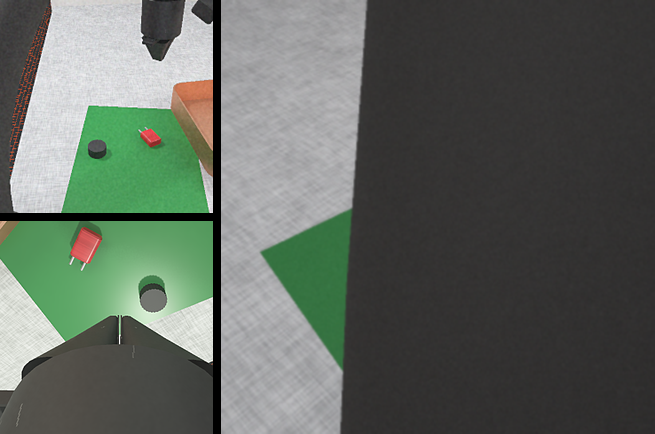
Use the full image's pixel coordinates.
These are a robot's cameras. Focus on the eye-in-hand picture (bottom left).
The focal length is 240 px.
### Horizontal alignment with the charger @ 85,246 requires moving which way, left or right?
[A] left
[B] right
A

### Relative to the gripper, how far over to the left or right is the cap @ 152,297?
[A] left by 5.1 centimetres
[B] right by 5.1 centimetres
B

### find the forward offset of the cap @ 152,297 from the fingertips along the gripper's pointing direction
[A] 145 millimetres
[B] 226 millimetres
B

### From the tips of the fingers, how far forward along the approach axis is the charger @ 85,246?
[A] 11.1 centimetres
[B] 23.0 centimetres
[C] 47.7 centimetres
B

